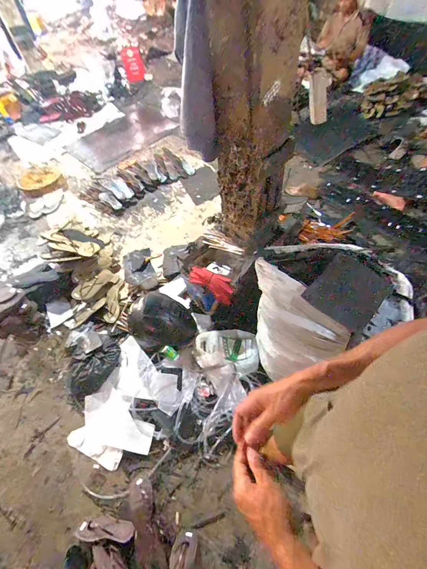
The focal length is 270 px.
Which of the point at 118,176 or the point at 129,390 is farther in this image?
the point at 118,176

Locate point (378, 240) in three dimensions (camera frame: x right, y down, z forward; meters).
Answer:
(1.110, -0.295, 1.791)

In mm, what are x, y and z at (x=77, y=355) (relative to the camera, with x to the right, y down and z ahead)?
(-657, 345, 1292)

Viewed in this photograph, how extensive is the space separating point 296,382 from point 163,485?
99.4 cm

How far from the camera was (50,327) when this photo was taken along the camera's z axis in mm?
1523

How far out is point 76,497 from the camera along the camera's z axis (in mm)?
1147

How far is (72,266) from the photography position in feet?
5.017

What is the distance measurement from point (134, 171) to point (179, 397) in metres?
1.765

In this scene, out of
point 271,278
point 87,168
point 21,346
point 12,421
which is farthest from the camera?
point 87,168

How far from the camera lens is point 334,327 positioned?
86.0 centimetres

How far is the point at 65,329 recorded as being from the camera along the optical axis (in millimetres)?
1536

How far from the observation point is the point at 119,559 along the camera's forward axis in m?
0.947

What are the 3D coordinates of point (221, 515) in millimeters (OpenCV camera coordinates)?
(32, 905, 1047)

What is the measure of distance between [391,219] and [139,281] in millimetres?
1655

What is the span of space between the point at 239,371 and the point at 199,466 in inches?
16.65

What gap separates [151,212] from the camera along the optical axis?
1.993 m

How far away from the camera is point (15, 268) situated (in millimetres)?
1812

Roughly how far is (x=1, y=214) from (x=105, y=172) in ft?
2.800

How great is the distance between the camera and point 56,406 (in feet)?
4.420

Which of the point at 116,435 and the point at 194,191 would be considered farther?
the point at 194,191

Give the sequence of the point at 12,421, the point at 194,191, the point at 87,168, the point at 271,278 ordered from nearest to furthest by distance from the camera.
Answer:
the point at 271,278 → the point at 12,421 → the point at 194,191 → the point at 87,168

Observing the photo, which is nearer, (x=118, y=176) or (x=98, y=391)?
(x=98, y=391)

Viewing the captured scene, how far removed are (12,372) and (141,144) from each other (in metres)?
2.136
